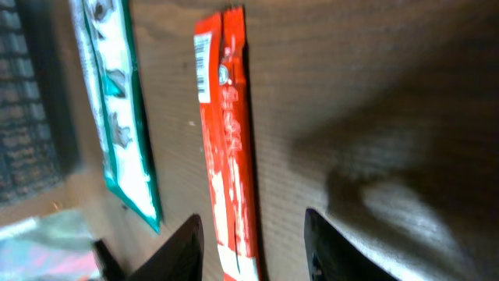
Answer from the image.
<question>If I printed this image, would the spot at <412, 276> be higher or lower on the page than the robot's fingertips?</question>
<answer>lower</answer>
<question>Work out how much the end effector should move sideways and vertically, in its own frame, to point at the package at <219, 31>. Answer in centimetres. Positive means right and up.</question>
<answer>-1.3, 6.8</answer>
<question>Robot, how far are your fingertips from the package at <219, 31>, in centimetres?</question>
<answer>8.8</answer>
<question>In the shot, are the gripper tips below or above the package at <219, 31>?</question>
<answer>below</answer>
